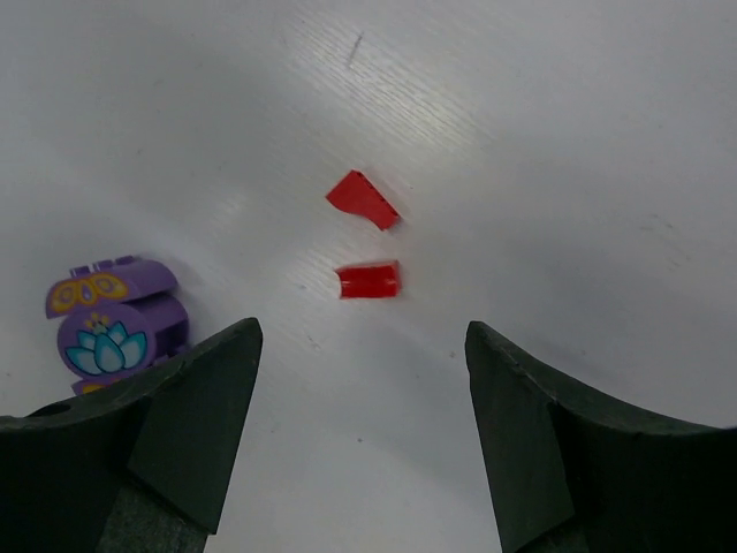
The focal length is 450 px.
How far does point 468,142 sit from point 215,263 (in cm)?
15.0

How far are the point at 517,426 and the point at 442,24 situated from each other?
186 mm

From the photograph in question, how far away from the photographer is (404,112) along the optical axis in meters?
0.218

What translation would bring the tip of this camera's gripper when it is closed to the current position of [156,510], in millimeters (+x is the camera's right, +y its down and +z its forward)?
(-35, 25, -67)

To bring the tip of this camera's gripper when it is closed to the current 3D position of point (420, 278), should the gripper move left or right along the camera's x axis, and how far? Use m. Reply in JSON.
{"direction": "right", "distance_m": 0.027}

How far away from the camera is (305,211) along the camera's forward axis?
237 millimetres

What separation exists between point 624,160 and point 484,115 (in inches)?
2.62

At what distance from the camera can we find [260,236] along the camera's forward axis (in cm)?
24.5

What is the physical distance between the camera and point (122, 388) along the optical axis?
89 millimetres

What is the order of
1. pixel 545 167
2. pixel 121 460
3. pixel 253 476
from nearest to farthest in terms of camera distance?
pixel 121 460 < pixel 545 167 < pixel 253 476

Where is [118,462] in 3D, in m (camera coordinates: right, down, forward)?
(-0.041, 0.030, 0.071)

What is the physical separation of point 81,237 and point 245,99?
5.27 inches

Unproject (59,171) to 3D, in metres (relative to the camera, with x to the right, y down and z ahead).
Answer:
(-0.187, -0.060, 0.263)

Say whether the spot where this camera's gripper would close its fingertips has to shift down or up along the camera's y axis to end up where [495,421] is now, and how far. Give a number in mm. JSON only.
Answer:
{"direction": "down", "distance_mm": 17}

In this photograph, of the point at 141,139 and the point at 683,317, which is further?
the point at 141,139

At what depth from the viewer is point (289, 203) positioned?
238 mm

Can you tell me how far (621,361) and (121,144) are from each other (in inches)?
11.36

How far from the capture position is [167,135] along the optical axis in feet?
0.803

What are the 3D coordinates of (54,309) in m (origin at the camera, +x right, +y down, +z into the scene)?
(-0.176, 0.019, 0.244)

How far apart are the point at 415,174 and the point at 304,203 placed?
0.059 meters

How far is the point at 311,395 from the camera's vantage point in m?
0.257

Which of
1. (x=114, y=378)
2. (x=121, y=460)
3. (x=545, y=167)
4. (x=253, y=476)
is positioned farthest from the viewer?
(x=253, y=476)

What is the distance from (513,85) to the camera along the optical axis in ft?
0.677

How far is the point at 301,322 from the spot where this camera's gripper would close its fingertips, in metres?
0.108

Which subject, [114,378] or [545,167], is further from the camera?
[114,378]

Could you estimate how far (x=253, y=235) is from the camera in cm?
24.6

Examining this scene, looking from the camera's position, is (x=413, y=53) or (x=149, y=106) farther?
(x=149, y=106)
